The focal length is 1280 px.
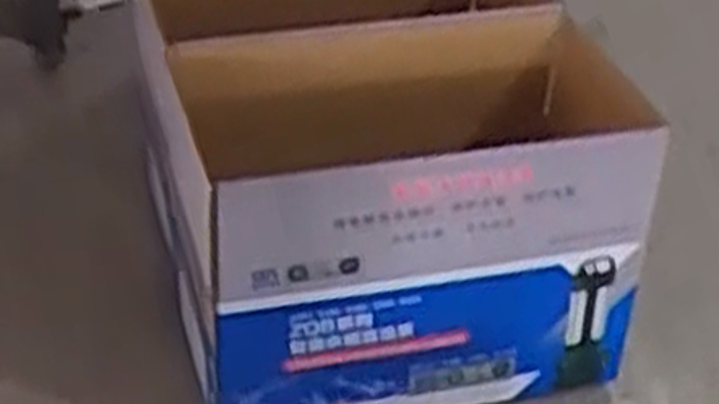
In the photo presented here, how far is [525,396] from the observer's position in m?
1.187

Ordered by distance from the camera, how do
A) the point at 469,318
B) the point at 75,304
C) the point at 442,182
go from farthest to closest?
1. the point at 75,304
2. the point at 469,318
3. the point at 442,182

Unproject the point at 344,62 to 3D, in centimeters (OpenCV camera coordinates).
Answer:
(-1.3, -12.1, 111.7)

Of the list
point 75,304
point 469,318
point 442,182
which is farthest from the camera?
point 75,304

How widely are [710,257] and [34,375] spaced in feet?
2.424

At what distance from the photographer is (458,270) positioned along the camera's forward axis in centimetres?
109.0

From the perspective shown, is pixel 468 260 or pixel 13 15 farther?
pixel 13 15

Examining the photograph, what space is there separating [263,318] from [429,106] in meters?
0.288

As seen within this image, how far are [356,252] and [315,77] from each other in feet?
0.587

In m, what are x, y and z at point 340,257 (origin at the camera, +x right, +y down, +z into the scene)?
(-0.016, 0.045, 1.034)

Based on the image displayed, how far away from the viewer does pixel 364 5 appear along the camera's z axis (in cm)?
132.5

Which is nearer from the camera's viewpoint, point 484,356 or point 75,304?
point 484,356

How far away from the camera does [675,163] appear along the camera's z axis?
5.096ft

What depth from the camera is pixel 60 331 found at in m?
1.290

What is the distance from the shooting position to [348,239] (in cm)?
102.2

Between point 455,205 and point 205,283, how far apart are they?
23.1cm

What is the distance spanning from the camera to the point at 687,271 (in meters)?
1.396

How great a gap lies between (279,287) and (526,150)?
0.750ft

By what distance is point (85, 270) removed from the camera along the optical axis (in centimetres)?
129.1

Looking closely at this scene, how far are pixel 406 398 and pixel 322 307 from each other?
0.498ft

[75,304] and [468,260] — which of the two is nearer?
[468,260]

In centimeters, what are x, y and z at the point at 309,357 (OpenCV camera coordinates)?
(-4.3, 13.4, 109.4)

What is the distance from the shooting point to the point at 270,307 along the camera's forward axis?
1.052m
